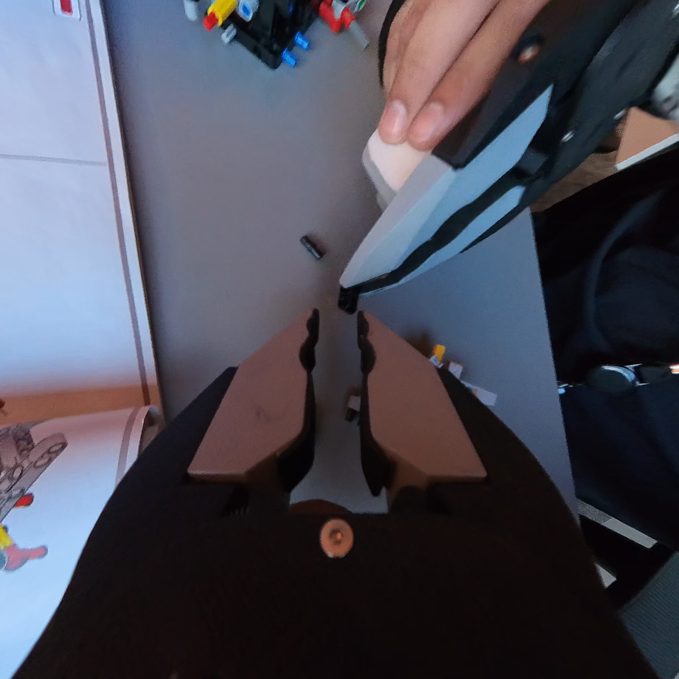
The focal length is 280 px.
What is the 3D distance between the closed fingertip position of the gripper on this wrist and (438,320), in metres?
0.087

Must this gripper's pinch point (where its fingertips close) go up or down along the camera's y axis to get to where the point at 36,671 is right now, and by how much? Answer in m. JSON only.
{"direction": "down", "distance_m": 0.061}

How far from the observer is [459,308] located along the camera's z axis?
0.692 ft

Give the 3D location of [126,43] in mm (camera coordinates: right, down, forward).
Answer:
(-111, -155, 149)

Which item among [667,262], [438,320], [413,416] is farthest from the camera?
[667,262]

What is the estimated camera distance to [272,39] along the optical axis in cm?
17.0

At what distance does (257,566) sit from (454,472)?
0.044 metres

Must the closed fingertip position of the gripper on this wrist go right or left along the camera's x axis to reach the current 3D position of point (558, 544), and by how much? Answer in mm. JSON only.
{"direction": "right", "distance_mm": 41}

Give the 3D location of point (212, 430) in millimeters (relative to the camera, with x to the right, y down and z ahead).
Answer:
(-33, 23, 74)

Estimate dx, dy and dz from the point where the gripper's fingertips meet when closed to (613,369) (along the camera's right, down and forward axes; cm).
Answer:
(21.9, 3.9, 7.5)

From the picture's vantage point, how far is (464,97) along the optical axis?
10.6 cm

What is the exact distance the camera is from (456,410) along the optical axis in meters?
0.079

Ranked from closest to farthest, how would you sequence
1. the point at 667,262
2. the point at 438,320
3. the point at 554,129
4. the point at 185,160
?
the point at 554,129 < the point at 185,160 < the point at 438,320 < the point at 667,262

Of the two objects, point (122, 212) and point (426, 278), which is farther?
point (426, 278)

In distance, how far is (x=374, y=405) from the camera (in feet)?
0.265

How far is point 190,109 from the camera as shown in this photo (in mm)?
158

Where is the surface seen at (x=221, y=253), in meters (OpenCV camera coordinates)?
(-0.065, -0.047, 0.156)

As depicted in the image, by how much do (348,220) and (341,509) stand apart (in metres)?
0.176

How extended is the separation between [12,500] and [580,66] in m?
0.236

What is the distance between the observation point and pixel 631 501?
10.46 inches

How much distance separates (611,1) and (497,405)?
201 mm

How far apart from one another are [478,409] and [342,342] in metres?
0.104

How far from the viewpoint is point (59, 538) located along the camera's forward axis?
9.2cm

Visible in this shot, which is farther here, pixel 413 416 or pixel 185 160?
pixel 185 160

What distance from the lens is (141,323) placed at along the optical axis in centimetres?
13.6

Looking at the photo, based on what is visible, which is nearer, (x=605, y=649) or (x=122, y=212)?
(x=605, y=649)

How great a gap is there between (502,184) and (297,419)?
14.1cm
